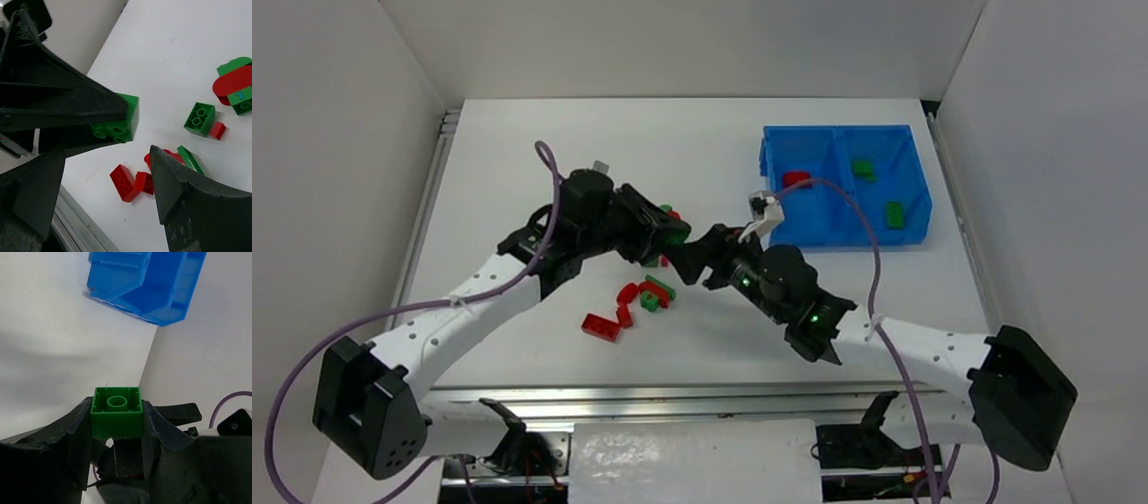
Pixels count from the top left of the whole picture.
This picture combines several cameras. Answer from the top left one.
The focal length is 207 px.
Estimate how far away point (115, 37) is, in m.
0.677
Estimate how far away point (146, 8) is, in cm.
62.8
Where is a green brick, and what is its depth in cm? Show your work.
Location: (199, 118)
Edges: (194, 133), (208, 104)
Size in the image = √((208 − 194)² + (133 − 104)²) = 32 px
Actual size ≈ 5.2 cm
Depth = focal length × actual size / size in the image = 207 × 5.2 / 32 = 33.6 cm
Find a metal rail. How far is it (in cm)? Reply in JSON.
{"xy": [73, 218], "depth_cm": 45.2}
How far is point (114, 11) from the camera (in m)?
0.776
